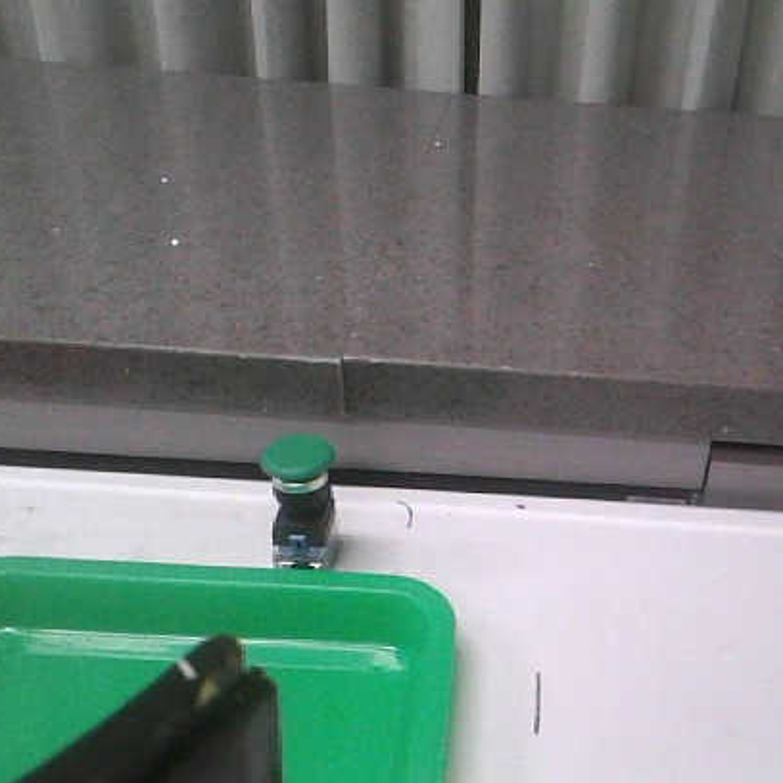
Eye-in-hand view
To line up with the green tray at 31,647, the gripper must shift left.
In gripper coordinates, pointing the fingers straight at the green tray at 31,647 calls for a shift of 0.250 meters left and 0.194 meters down.
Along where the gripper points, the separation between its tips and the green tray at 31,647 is 0.310 meters.
